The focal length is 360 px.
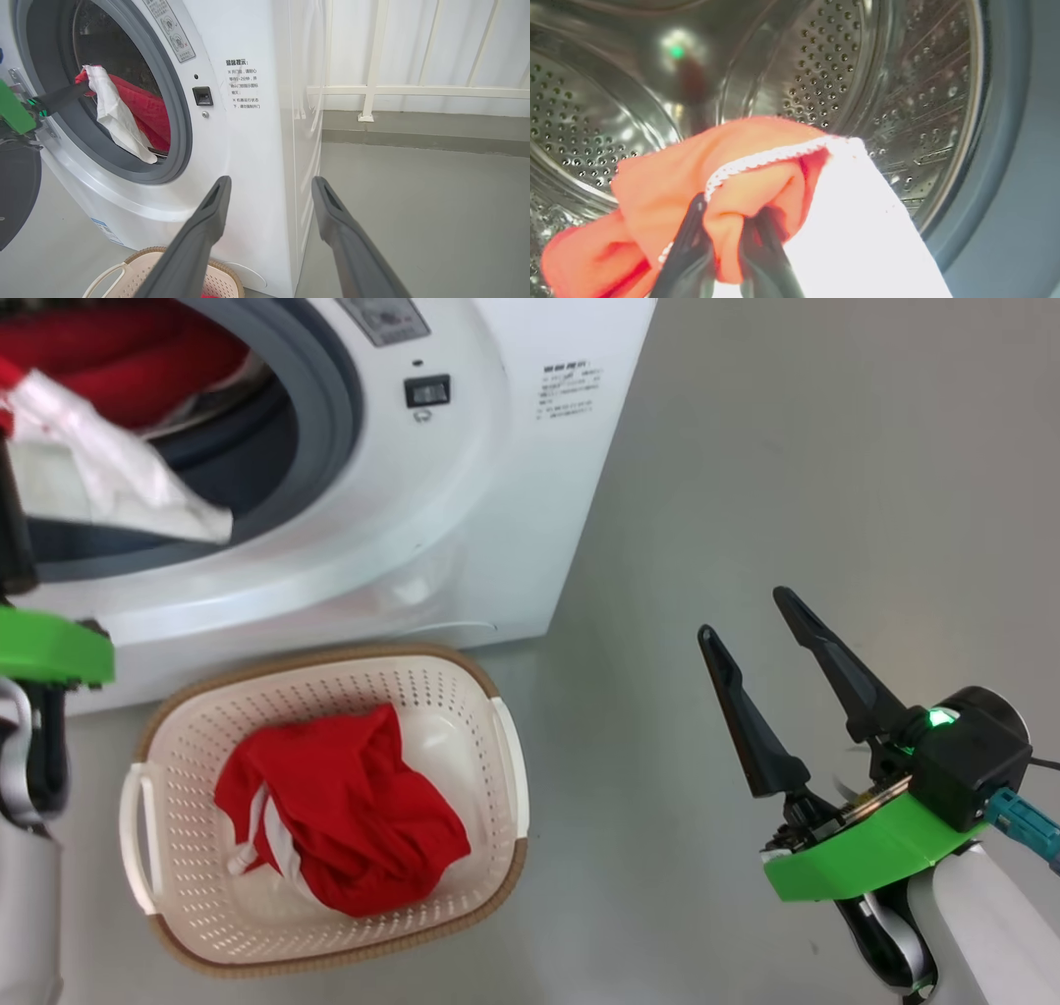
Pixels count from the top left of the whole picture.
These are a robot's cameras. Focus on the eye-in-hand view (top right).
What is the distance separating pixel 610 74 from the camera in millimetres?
367

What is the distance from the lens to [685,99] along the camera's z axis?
40.2cm

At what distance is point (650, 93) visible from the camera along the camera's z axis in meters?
0.39

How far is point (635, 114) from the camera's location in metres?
0.39

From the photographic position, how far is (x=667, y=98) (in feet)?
1.30
